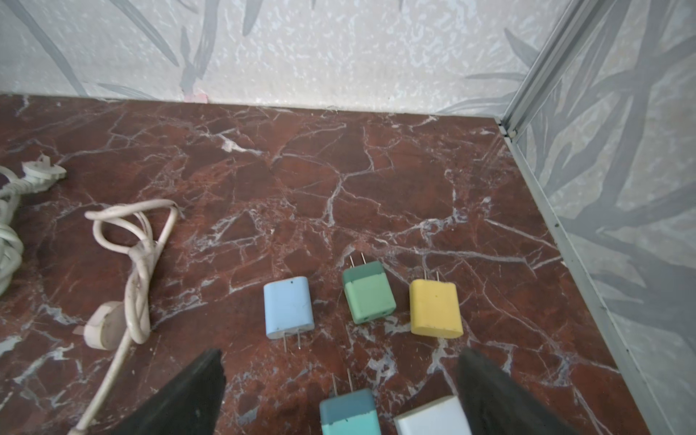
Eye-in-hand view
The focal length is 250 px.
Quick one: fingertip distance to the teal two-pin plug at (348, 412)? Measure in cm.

~12 centimeters

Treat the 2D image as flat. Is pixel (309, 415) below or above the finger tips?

Below

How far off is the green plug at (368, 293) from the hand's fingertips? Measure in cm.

~14 centimeters

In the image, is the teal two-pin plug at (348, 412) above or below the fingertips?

Below

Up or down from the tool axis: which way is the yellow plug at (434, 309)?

Down

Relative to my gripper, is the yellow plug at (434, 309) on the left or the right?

Right

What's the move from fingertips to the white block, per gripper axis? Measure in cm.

Right by 7 centimeters, down by 11 centimeters and forward by 4 centimeters

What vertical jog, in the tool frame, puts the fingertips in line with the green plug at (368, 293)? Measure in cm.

Down by 7 centimeters

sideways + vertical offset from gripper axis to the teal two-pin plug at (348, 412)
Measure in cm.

Right by 1 centimeter and down by 11 centimeters

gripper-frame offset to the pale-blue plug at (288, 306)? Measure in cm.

Left by 5 centimeters, down by 8 centimeters and forward by 10 centimeters

